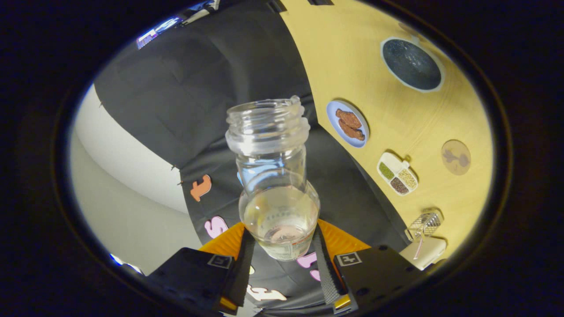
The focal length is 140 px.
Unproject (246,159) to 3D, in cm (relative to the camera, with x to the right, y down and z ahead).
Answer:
(-2.1, -0.3, 7.5)

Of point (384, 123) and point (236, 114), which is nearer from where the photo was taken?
point (236, 114)

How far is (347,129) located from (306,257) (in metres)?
0.728

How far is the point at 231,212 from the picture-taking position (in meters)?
0.861

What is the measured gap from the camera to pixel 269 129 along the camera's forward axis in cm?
6.9

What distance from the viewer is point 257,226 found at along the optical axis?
95 millimetres

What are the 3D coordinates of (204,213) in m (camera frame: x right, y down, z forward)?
(-0.641, 0.449, 0.943)

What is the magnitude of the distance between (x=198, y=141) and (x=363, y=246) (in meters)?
1.241

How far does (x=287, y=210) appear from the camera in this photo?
0.092 metres

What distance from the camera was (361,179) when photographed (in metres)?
0.667

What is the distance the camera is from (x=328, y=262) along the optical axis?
69mm

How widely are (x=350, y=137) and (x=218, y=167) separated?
0.981 meters

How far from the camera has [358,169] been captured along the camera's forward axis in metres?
0.692

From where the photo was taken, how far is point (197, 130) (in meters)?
0.930

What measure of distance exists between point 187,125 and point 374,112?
1.116m

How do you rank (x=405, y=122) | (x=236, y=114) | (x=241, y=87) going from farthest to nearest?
(x=241, y=87), (x=405, y=122), (x=236, y=114)

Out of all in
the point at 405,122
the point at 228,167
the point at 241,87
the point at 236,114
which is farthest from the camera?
the point at 228,167

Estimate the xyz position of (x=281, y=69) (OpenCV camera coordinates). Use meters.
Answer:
(-0.030, -0.698, 0.740)

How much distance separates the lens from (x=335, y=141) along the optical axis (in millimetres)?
794

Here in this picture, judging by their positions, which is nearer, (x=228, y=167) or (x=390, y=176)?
(x=390, y=176)

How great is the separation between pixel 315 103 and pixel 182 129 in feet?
3.136

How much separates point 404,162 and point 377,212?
17.26 inches

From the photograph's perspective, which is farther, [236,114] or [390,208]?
[390,208]
